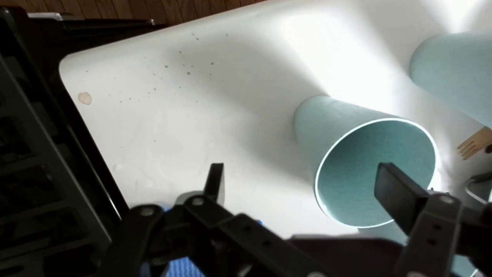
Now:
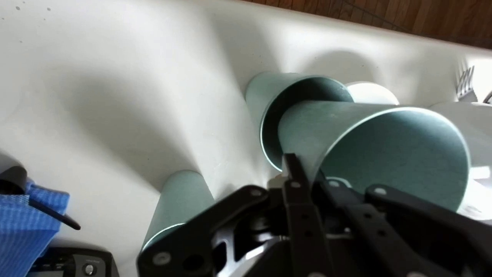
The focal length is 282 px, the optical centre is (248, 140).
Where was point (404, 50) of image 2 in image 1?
out of view
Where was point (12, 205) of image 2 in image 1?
hidden
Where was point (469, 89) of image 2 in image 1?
out of view
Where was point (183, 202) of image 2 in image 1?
hidden
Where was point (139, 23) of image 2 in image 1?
[290, 42]
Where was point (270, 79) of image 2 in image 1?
[462, 46]
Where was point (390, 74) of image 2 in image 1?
out of view
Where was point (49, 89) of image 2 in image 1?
[227, 134]
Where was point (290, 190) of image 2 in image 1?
on the gripper
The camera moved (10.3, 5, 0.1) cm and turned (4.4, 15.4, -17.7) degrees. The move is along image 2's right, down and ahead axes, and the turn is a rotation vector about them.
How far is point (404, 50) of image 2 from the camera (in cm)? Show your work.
In image 1: out of view, so can't triangulate
Depth by eye ≈ 36.9 cm
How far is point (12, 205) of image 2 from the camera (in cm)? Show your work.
In image 1: hidden, so can't triangulate
Depth by eye ≈ 31.4 cm
